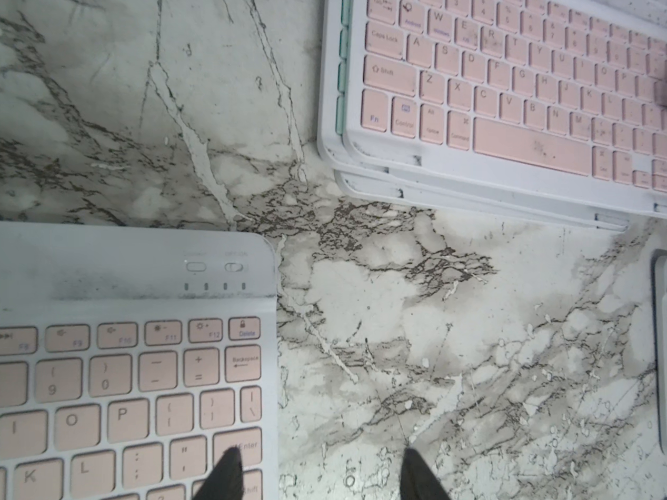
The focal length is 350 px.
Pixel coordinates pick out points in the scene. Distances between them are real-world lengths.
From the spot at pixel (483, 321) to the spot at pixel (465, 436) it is 2.4 inches.
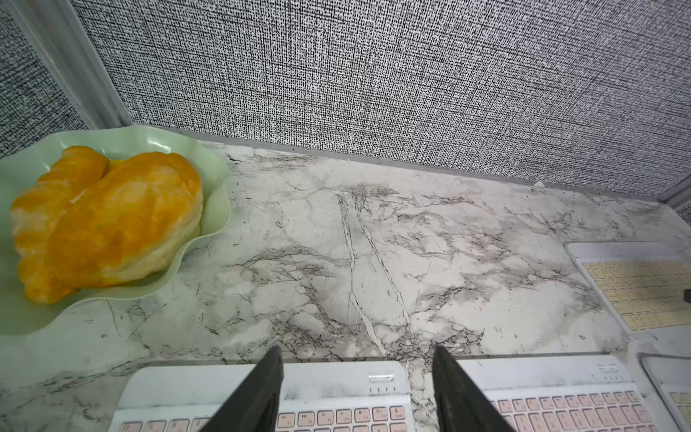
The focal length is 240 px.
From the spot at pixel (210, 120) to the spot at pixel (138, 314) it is 12.3 inches.
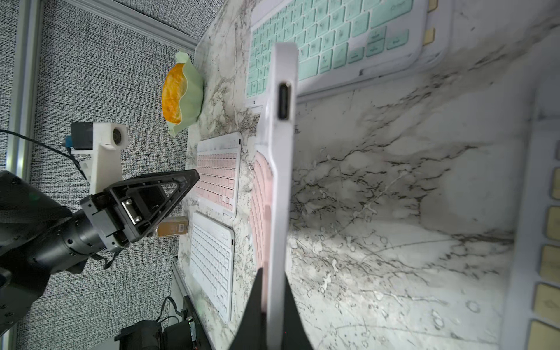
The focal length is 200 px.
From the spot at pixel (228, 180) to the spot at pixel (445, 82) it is 13.1 inches.
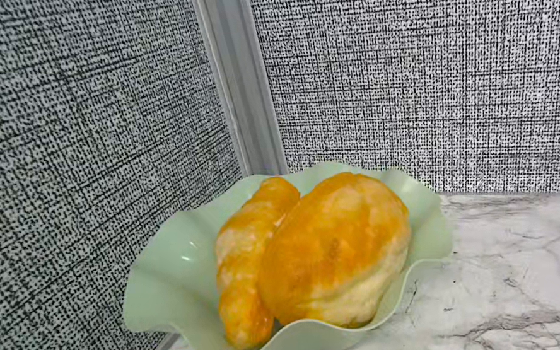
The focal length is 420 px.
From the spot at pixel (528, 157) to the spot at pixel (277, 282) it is 14.0 inches.
